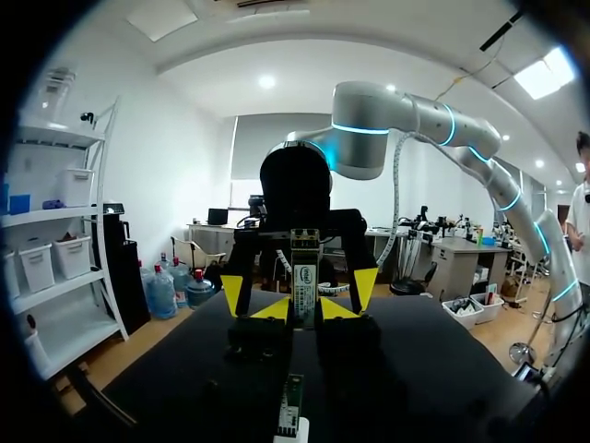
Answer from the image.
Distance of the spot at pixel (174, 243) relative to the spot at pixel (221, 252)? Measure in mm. 1351 mm.
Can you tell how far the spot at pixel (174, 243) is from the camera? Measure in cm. 180.4 cm.
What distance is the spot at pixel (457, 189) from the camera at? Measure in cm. 247.2 cm.
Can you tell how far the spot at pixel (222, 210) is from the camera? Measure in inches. 101.2 in.
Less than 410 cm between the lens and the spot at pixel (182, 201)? Yep.
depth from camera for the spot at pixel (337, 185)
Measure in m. 2.794 m.
